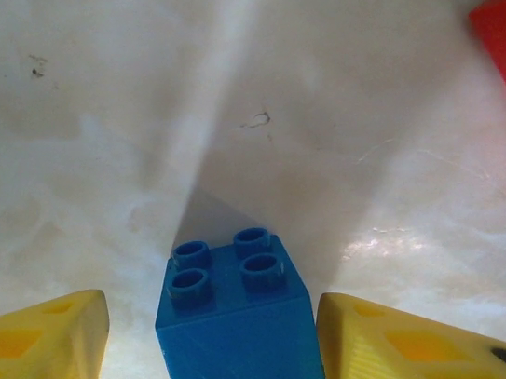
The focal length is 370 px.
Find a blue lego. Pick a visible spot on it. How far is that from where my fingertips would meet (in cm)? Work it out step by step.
Where the fingertips would meet: pixel (212, 309), depth ≈ 9.4 cm
Blue lego: pixel (235, 322), depth ≈ 7.4 cm
Forward = object depth − fingertip depth = 7.4 − 9.4 = -2.0 cm
Right of the fingertips ≈ 0.5 cm
Down from the fingertips ≈ -0.5 cm
Distance = √(forward² + right² + down²) = √((-2.0)² + 0.5² + (-0.5)²) = 2.1 cm
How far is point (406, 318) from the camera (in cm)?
7.5
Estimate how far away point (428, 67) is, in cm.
9.3
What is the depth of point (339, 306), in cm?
8.1
